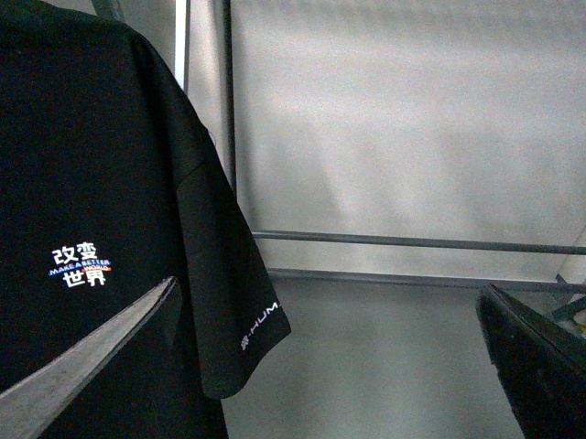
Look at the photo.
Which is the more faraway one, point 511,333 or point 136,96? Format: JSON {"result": "point 136,96"}
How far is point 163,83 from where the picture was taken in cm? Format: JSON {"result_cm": 30.5}
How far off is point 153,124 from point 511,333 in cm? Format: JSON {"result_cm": 30.4}
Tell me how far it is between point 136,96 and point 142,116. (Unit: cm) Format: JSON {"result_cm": 1.6}
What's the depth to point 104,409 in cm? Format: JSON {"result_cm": 6.7}
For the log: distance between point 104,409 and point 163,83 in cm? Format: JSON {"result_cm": 29.2}
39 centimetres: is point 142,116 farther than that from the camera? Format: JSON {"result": false}
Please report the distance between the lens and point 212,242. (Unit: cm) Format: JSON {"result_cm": 32.4}
